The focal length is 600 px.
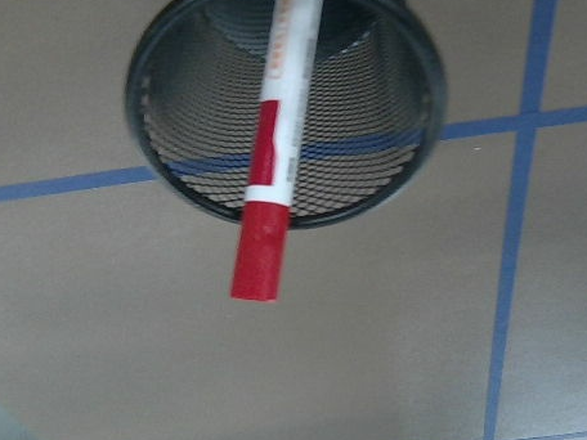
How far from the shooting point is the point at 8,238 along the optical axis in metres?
0.370

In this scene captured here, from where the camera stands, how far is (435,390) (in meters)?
0.504

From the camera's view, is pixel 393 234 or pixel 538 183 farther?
pixel 393 234

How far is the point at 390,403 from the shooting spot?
52.2 cm

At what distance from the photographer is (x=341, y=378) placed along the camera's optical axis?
491mm

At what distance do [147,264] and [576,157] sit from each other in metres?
0.263

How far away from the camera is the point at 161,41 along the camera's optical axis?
157 mm

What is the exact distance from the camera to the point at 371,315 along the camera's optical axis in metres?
0.425

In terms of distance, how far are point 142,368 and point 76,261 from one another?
133mm

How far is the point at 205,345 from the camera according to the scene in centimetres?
45.7

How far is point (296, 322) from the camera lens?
432 mm

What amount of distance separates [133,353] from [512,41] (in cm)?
35.0

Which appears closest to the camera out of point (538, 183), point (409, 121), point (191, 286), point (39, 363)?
point (409, 121)

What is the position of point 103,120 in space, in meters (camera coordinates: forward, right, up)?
(0.303, -0.094, 0.050)

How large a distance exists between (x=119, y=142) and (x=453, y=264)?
215 mm

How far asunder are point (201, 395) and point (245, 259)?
355 mm

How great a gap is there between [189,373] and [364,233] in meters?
0.212

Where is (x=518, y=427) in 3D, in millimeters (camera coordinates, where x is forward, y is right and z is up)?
(559, 214, -198)

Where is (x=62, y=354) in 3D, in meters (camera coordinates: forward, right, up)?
(0.468, -0.174, -0.102)

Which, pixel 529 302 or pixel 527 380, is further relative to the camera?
pixel 527 380

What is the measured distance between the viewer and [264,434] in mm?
569

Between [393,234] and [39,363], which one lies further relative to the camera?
[39,363]

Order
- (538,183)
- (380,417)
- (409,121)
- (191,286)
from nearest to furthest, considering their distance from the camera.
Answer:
(409,121), (538,183), (191,286), (380,417)
